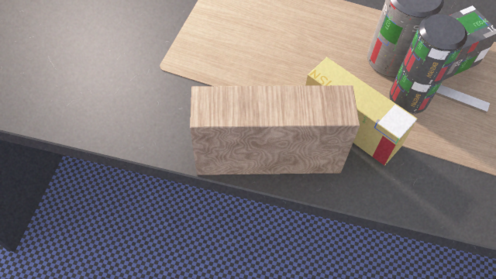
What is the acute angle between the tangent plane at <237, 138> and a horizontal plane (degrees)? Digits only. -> 90
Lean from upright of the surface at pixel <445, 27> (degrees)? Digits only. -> 90
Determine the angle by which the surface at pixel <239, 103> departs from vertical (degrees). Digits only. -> 90
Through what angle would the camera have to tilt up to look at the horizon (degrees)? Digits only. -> 59
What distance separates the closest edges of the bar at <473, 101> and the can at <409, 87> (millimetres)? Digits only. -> 7
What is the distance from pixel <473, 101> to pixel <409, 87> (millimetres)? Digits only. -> 113
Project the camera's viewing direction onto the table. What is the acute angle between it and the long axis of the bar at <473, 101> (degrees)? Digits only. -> 66
